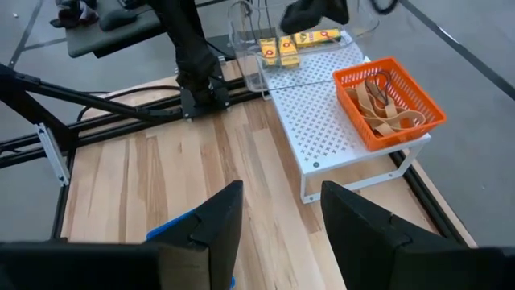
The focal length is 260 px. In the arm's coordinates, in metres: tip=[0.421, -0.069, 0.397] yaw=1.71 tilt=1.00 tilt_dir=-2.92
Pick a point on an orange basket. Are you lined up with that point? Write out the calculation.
Orange basket: pixel (406, 93)
Spot straight below the gripper: below the image
Gap right in the image ≈ 0.211 m
Gap up in the image ≈ 0.281 m
Image right, in the arm's axes = (cos(yaw), sin(yaw)) = (cos(1.71), sin(1.71)) = (-0.139, 0.990)
Image up, in the arm's axes = (-sin(yaw), cos(yaw)) = (-0.990, -0.139)
Move = gap right · image right + gap up · image up = 0.211 · (-0.139, 0.990) + 0.281 · (-0.990, -0.139) = (-0.308, 0.170) m
Target = tip + move = (0.421, -0.069) + (-0.308, 0.170) = (0.113, 0.101) m
Length of the move = √((-0.308)² + 0.170²) = 0.352 m
Lined up (within 0.02 m)? 0.352 ≥ 0.02, so no
